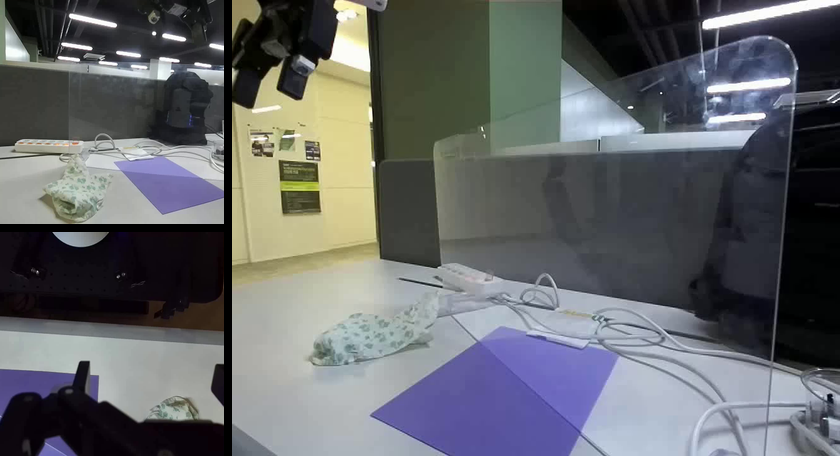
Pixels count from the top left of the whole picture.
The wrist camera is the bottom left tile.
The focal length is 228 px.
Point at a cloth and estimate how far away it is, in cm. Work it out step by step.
Pixel: (172, 410)
Edge pixels: (151, 408), (197, 408)
Size in pixels = 197 - 151 = 46 px
Physical size ≈ 11.2 cm
Distance = focal length * physical size / size in pixels = 228 * 11.2 / 46 = 55.5 cm
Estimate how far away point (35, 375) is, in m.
0.555
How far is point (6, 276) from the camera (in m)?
0.554
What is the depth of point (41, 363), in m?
0.554
